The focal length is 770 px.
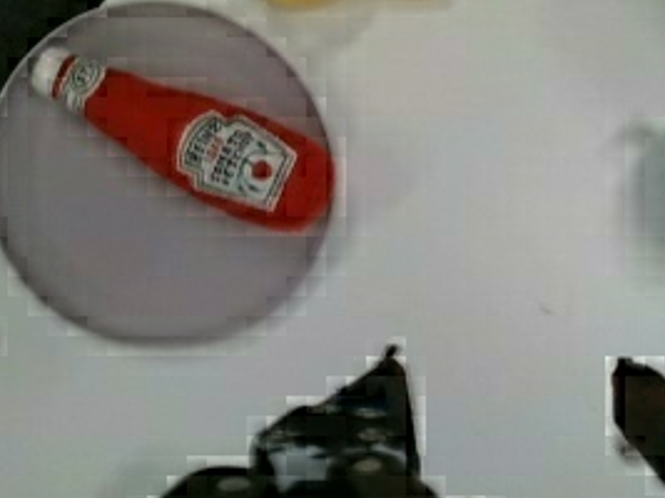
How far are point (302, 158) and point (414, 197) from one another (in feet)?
0.343

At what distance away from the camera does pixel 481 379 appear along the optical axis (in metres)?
0.548

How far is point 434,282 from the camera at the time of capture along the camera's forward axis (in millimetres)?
550

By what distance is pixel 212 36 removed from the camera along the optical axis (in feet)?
1.729

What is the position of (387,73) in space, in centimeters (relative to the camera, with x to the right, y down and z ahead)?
(3.9, -12.6, 55.1)

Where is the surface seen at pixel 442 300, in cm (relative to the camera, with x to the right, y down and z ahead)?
(7.9, 3.7, 54.9)

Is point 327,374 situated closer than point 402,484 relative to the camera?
No

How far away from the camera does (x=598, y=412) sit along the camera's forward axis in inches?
21.52

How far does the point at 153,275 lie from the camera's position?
1.775ft

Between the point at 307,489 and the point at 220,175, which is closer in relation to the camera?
the point at 307,489

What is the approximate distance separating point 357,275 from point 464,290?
0.256 ft

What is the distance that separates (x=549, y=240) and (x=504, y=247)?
0.109 ft

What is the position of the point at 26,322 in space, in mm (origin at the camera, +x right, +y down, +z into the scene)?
(-213, 51, 548)

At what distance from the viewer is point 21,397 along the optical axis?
0.548m

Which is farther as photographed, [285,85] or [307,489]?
[285,85]

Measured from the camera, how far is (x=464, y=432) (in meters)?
0.547

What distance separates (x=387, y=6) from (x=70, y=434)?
377mm

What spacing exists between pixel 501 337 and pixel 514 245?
0.220ft

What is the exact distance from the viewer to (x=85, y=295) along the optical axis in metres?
0.532

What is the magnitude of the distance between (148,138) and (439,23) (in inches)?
8.78

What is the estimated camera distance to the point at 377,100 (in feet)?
1.808
